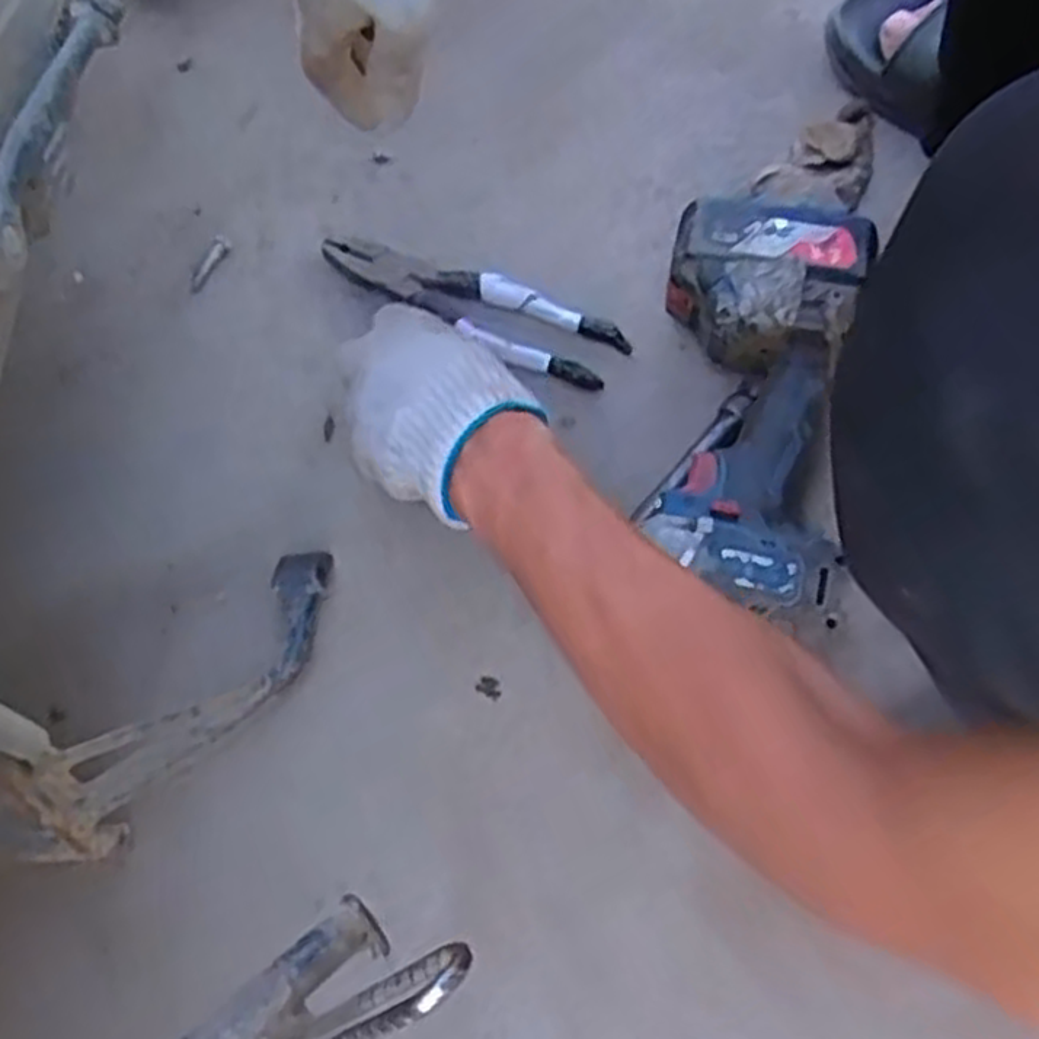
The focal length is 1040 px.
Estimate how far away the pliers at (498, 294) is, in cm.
65.8
